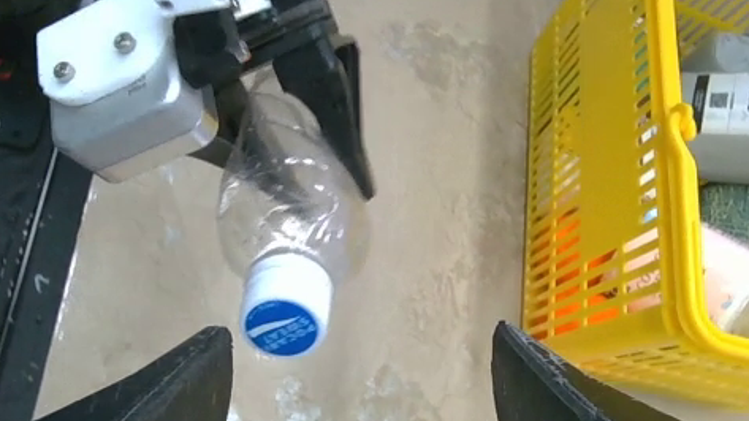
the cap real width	3 cm.
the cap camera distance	21 cm.
